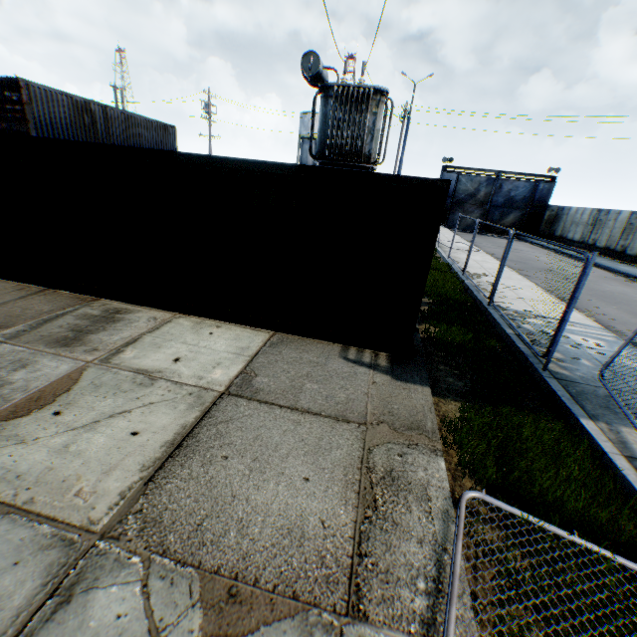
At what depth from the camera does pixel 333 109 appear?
42.8ft

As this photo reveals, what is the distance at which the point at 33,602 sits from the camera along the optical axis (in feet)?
6.91

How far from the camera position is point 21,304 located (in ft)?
20.4

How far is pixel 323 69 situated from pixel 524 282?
11755mm

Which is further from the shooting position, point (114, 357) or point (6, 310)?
point (6, 310)

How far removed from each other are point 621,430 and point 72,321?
29.4 feet

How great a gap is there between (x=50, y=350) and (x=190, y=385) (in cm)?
238

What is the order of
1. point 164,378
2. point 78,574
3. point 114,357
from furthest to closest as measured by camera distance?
1. point 114,357
2. point 164,378
3. point 78,574

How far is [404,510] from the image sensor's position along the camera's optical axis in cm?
301

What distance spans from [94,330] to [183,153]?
3.43 meters

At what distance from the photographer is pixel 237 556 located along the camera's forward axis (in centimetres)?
249

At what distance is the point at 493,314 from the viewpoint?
28.7 feet

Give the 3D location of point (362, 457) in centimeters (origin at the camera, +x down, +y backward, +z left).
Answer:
(155, -355, -49)

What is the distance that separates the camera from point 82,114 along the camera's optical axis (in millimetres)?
18672

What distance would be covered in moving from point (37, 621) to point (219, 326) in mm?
4534

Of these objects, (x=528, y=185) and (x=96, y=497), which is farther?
(x=528, y=185)

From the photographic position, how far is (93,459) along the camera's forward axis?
3162 mm

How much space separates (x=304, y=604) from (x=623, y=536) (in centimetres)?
322

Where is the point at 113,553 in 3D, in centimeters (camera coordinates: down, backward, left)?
(179, -242, 155)

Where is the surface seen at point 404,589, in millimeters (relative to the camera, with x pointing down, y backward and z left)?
(2046, -2402, -649)

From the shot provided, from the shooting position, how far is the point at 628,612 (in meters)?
2.40

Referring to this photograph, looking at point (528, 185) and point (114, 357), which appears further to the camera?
point (528, 185)

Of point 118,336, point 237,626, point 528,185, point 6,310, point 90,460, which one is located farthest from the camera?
point 528,185
